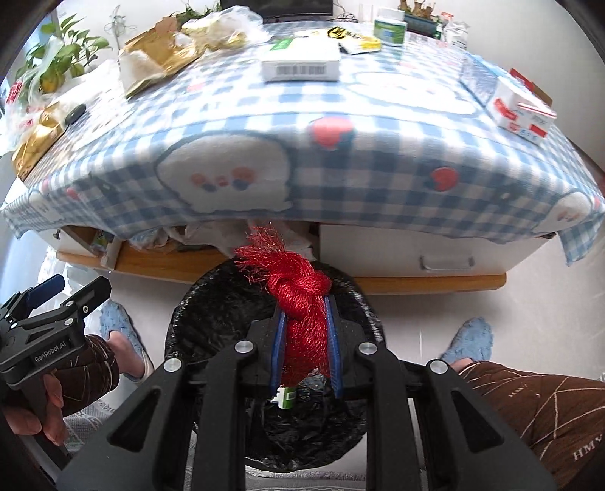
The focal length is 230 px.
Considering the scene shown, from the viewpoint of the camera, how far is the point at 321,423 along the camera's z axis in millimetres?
255

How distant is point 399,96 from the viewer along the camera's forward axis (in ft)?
0.457

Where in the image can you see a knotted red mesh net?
[299,283]

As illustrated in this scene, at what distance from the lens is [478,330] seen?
16.80 inches

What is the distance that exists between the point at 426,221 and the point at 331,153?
0.102 meters

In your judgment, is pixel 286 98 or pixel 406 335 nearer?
pixel 286 98

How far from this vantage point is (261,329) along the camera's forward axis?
8.8 centimetres

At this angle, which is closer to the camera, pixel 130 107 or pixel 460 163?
pixel 460 163

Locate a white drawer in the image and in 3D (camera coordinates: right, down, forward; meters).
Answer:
(446, 260), at (0.212, 0.022, 0.313)

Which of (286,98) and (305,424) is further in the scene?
(305,424)

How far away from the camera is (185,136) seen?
0.122 metres

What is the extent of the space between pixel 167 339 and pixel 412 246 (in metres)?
0.348

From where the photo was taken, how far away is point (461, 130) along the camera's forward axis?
0.120 metres

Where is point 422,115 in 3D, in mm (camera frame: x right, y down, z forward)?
(77, -89, 126)

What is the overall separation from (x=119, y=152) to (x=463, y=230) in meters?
0.301

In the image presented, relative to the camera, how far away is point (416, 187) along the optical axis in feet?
0.466

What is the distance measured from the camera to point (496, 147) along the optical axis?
0.114 m

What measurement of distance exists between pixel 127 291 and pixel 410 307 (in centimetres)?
80.4

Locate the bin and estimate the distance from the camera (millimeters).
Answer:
[212,302], 304 millimeters

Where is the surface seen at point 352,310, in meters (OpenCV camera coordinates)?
(0.056, 0.081, 0.282)
